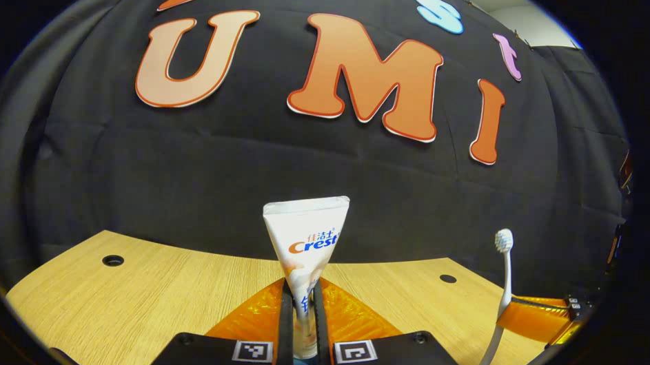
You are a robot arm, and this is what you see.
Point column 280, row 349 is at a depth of 6.1cm.
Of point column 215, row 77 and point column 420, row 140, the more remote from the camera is point column 420, row 140.
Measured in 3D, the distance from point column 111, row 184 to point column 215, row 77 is 43.6cm.
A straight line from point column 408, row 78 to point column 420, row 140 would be 19.3cm long.
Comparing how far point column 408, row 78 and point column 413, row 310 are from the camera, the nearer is point column 413, row 310.
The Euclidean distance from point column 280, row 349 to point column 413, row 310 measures 44.9cm.
